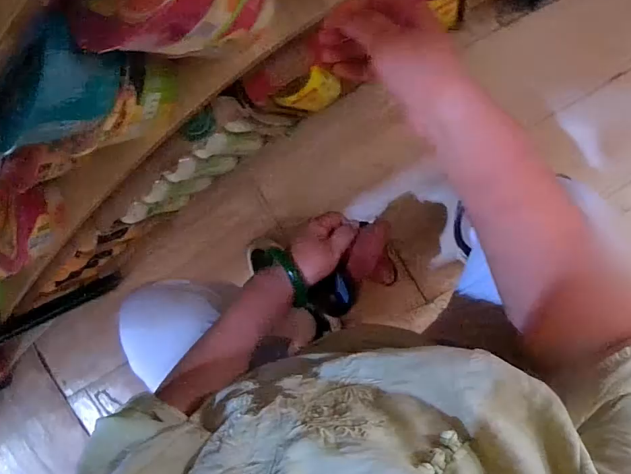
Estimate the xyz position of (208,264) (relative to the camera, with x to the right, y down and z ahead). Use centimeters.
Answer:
(-25.0, 6.5, 93.6)

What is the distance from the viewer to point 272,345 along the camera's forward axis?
1.334 ft

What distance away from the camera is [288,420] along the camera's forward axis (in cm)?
24.6

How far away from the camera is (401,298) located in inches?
31.64

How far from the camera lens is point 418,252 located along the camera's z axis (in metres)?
0.779

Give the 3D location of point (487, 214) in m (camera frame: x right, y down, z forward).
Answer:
(0.109, -0.014, 0.248)

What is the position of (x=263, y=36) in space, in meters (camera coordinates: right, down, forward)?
(-0.063, -0.204, 0.396)

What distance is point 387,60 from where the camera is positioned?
0.790 ft

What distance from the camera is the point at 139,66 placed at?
346 millimetres

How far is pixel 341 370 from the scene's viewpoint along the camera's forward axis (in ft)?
0.964

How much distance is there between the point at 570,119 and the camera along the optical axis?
651 millimetres

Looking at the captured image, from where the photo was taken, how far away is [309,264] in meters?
0.464
